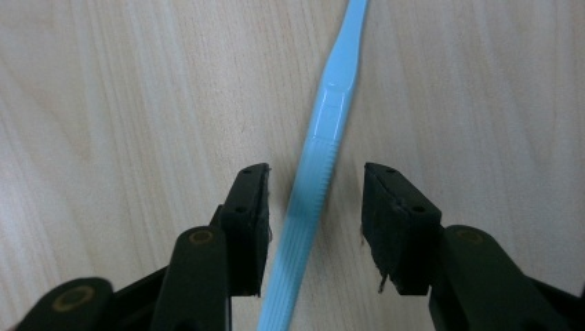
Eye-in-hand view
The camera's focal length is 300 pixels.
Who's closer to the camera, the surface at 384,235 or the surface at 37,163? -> The surface at 384,235
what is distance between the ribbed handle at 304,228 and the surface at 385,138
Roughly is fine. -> 0.05 m
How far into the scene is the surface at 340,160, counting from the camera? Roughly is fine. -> 0.11 m
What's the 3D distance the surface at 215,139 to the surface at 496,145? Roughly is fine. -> 0.11 m
